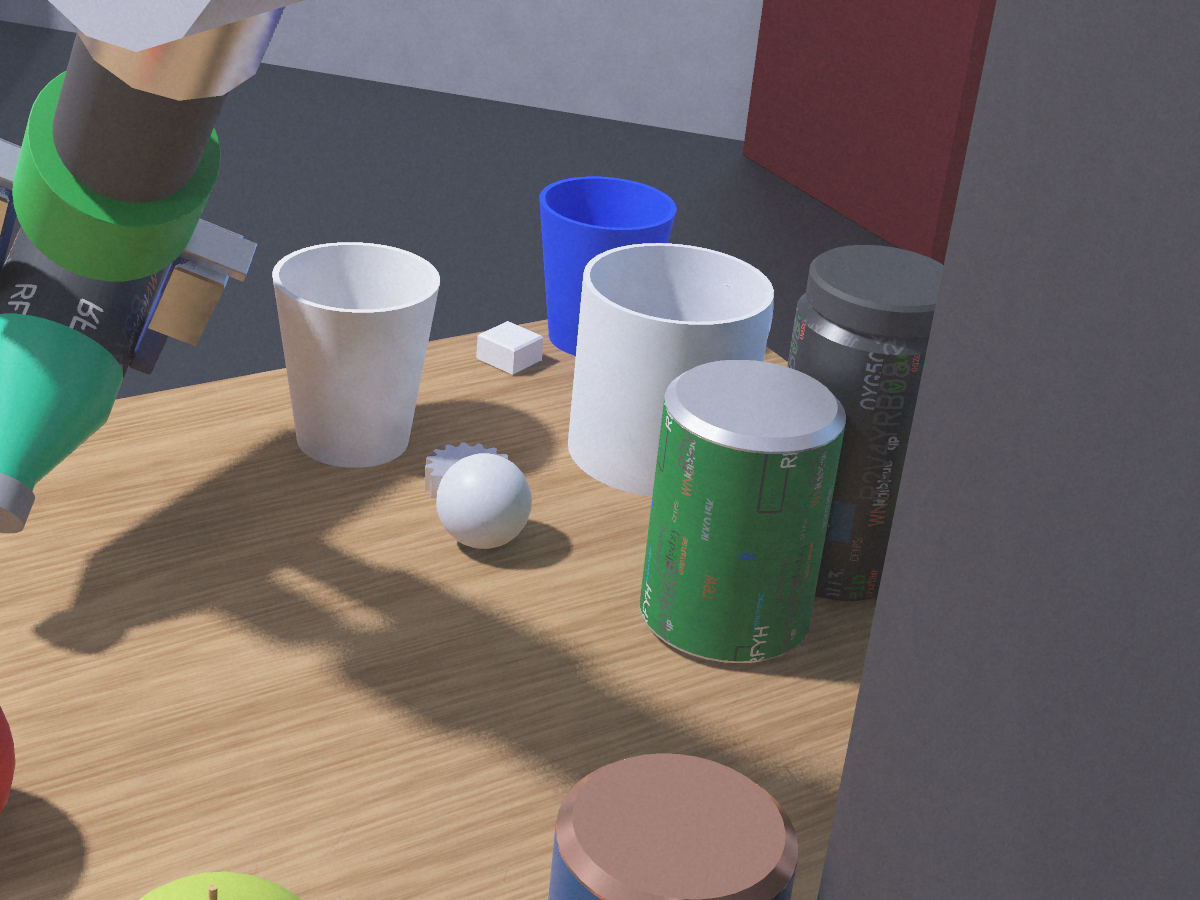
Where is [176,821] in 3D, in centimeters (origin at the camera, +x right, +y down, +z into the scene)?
(-15.2, 13.3, 64.8)

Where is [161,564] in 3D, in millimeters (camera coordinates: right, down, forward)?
(-190, 50, 786)

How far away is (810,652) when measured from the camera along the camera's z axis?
773 millimetres

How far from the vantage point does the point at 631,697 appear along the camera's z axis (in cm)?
73.4

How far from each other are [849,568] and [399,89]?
2.822m

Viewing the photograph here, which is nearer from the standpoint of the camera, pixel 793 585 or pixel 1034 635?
pixel 1034 635

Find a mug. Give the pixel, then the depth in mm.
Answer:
(654, 348), 834 mm

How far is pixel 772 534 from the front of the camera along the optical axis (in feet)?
2.375

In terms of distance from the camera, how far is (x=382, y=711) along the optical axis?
713mm

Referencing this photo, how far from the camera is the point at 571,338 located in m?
0.989

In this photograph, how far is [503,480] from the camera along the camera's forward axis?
0.798 m

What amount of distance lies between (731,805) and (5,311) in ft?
1.259

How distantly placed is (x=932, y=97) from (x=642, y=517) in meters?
2.147

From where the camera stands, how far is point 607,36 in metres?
3.356

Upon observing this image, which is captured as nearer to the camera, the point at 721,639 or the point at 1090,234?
the point at 1090,234

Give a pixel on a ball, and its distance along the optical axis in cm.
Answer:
(484,501), 79.3 cm

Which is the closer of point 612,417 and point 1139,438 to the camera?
point 1139,438

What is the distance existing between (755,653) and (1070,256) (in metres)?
0.482

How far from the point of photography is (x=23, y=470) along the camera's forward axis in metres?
0.710
